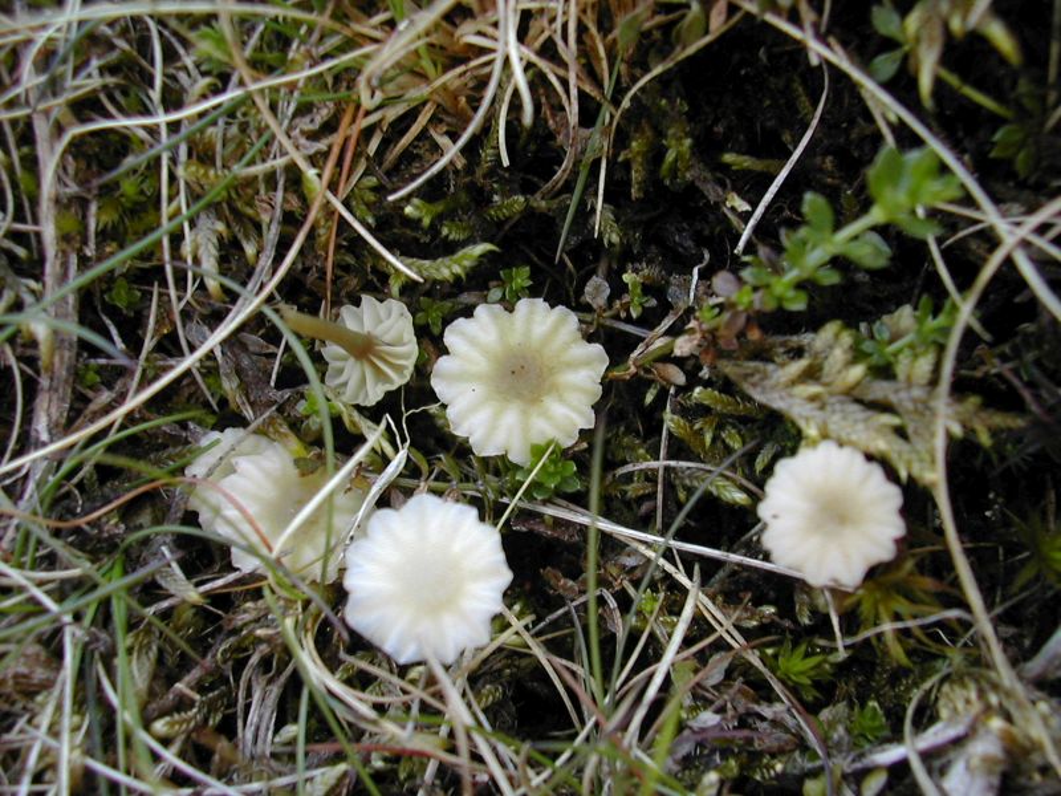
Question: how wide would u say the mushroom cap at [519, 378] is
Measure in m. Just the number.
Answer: 0.014

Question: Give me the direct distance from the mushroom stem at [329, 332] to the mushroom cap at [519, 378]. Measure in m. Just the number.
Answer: 0.019

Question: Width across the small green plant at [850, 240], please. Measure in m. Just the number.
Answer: 0.007

